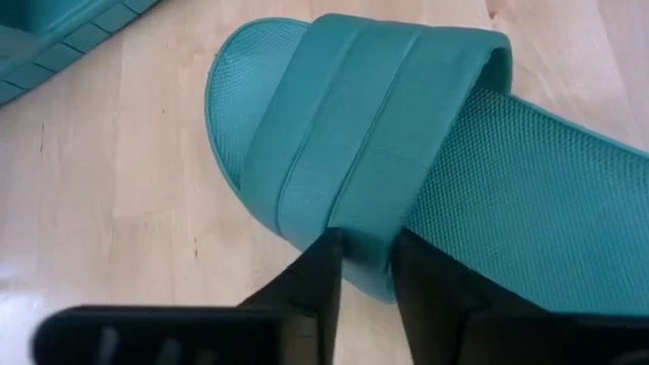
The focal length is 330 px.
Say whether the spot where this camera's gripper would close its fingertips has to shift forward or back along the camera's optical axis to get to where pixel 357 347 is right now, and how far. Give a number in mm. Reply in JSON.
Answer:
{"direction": "forward", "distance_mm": 45}

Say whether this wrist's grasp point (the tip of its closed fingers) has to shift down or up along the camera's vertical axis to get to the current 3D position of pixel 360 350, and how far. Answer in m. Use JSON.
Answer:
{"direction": "down", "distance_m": 0.058}

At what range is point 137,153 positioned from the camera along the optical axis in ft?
0.693

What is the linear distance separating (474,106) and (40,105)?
0.980 ft

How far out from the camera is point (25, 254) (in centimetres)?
21.7

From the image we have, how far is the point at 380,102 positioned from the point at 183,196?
14.3 centimetres

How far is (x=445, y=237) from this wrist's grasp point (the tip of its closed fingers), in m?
0.031

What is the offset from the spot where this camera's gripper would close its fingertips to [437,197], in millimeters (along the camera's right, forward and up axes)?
(28, 5, 15)

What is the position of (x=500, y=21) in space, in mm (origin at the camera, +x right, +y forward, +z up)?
(90, 170, 86)

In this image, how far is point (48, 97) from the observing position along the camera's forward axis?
243mm

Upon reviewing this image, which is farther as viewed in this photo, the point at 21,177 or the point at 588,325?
the point at 21,177

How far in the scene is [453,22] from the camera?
0.176 m

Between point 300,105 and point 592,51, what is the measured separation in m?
0.147

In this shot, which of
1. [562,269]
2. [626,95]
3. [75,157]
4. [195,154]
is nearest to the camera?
[562,269]

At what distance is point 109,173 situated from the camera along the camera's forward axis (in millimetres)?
214

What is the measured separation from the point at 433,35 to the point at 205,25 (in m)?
0.176

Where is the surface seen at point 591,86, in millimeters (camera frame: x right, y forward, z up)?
(124, 153, 47)

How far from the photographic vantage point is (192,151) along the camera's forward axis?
0.201 meters

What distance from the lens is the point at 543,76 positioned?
159 millimetres

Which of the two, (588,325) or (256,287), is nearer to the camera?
(588,325)

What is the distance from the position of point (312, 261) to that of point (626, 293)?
10.2 centimetres

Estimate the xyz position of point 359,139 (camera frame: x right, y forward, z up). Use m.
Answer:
(0.010, 0.103, 0.015)

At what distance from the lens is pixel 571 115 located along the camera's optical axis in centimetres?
15.2

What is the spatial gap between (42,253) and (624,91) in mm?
342

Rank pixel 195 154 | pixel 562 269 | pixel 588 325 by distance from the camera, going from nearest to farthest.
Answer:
pixel 588 325
pixel 562 269
pixel 195 154

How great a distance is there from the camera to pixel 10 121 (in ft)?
0.814
